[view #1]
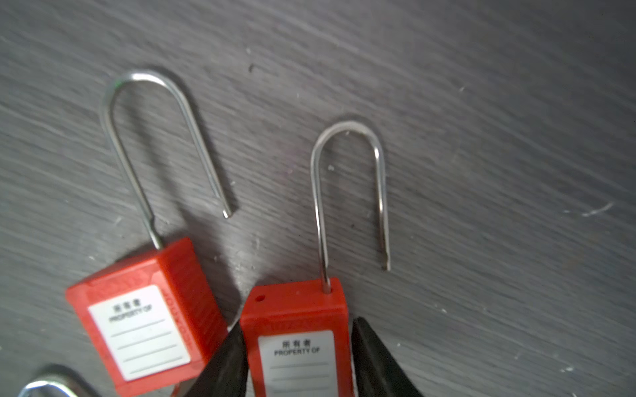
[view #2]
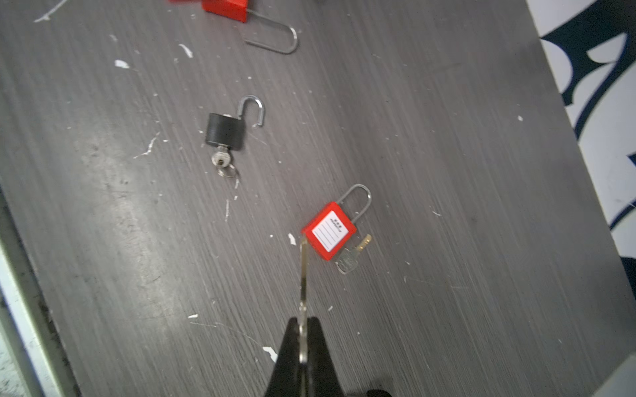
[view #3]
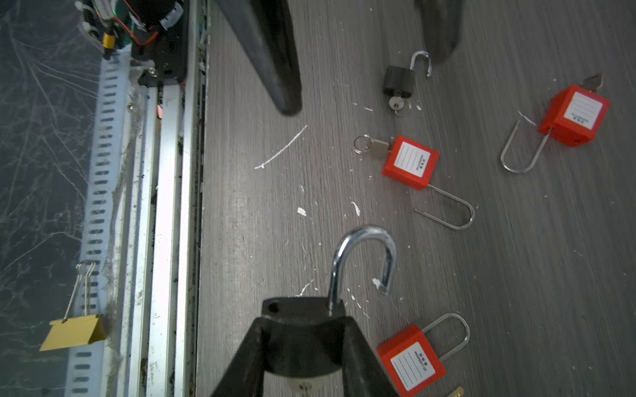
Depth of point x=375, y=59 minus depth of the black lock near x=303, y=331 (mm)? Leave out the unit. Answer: 205
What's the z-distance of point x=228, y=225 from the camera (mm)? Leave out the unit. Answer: 249
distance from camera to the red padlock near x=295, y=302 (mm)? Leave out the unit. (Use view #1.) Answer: 80
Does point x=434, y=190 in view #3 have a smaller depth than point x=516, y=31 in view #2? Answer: Yes
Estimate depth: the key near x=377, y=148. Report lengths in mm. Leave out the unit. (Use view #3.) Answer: 261
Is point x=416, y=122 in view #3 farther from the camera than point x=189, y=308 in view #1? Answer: Yes
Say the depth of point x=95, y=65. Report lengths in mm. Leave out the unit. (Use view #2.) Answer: 197
